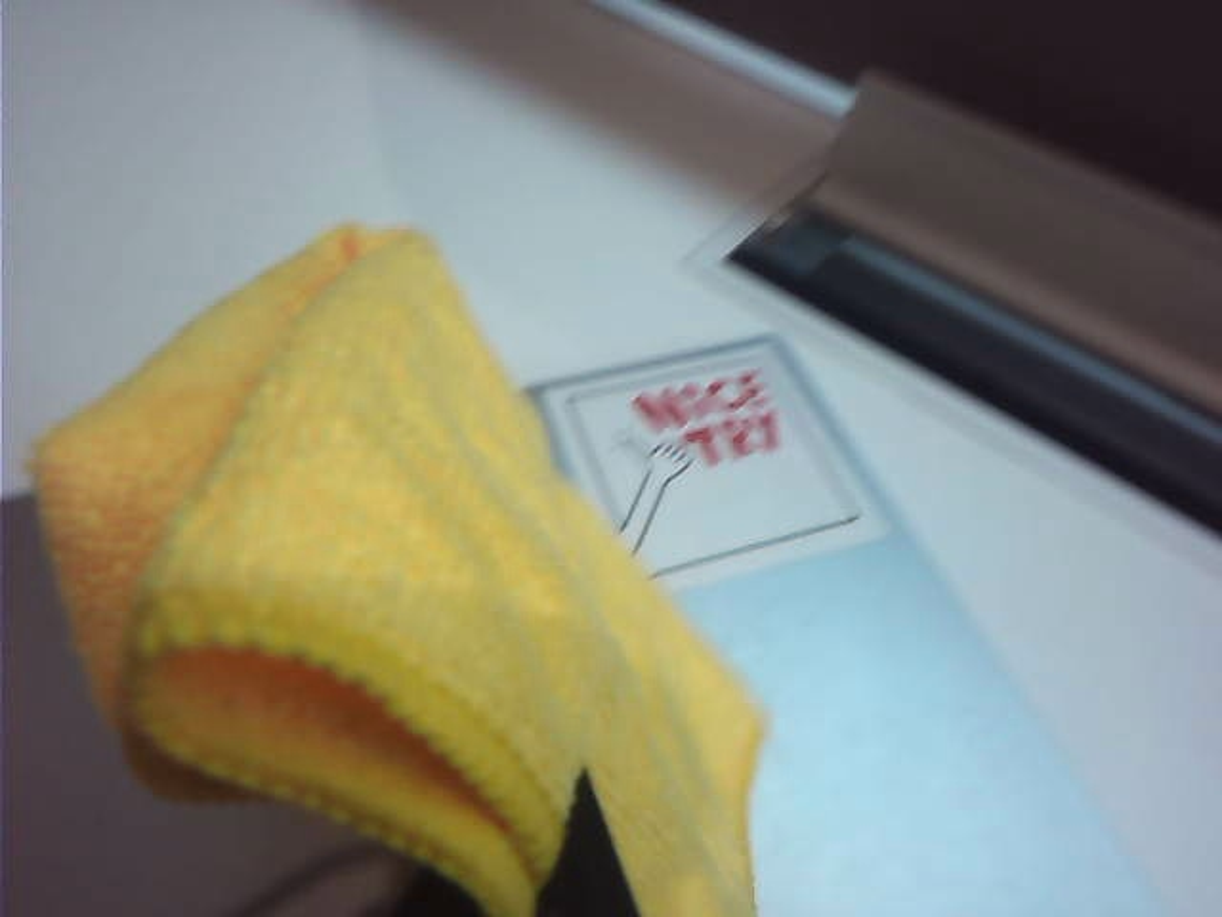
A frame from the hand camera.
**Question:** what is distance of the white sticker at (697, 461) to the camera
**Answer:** It's about 290 mm away.

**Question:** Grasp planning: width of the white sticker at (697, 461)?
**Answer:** 88 mm wide.

